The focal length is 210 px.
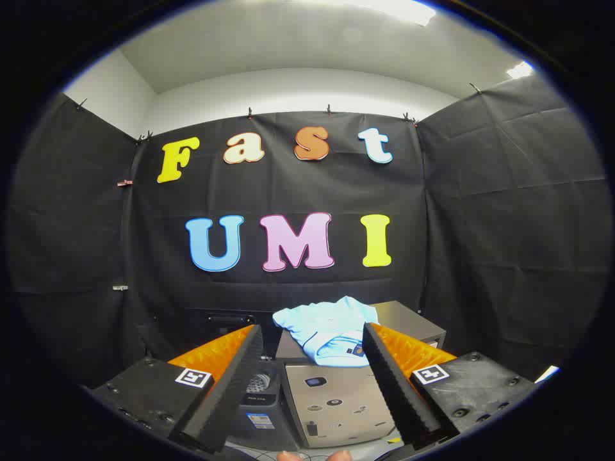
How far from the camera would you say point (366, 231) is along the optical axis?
1056 millimetres

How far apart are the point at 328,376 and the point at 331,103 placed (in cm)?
162.8

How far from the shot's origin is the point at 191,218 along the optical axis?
1018mm

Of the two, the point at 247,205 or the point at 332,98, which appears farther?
the point at 332,98

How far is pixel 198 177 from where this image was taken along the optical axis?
104.7 cm

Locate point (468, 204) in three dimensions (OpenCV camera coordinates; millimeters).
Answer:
(797, -160, 813)

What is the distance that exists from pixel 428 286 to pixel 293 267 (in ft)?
2.540

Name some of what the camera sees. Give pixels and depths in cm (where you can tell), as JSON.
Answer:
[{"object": "brown box", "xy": [410, 320], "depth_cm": 46.5}, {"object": "beige cabinet", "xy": [339, 403]}, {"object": "dark machine", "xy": [257, 397]}]

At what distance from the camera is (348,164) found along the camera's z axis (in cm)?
110.1

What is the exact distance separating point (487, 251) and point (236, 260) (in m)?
1.226

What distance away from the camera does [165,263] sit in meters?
0.978

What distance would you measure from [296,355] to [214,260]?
0.805 meters

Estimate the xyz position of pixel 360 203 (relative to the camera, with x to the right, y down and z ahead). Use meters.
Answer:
(0.277, -0.162, 1.073)

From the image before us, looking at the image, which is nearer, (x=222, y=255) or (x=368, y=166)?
(x=222, y=255)

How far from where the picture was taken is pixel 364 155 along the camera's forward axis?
111.4cm

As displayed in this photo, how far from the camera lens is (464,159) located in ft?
2.668

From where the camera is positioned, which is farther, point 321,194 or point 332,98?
point 332,98

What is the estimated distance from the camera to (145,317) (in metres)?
0.907
